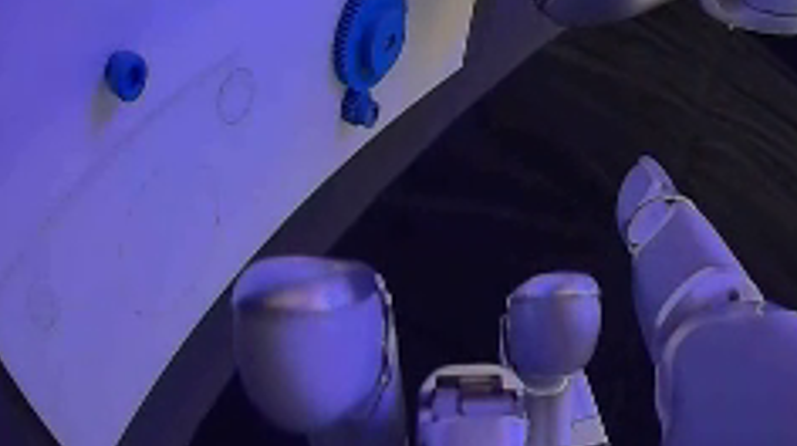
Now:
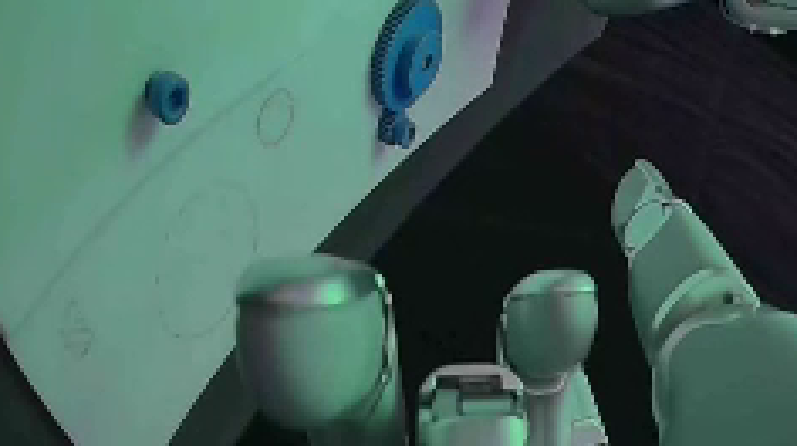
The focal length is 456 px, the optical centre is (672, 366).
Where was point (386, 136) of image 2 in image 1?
[349, 116]
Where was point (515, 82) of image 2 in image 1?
[486, 66]
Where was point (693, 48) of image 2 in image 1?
[677, 38]
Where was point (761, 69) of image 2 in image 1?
[745, 60]
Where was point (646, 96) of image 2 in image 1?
[627, 84]
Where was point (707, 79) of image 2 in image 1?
[690, 68]
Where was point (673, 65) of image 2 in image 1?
[656, 54]
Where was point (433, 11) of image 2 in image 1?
out of view
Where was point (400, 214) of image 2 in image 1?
[367, 195]
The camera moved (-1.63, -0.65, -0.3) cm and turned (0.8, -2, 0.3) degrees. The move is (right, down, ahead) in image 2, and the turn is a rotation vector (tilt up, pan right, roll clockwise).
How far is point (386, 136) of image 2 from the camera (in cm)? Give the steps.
Match in image 1: (349, 116)
Lens distortion: too large to triangulate
Depth ≈ 24.3 cm
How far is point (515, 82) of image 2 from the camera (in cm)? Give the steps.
Match in image 1: (486, 66)
Lens distortion: too large to triangulate
Depth ≈ 45.3 cm
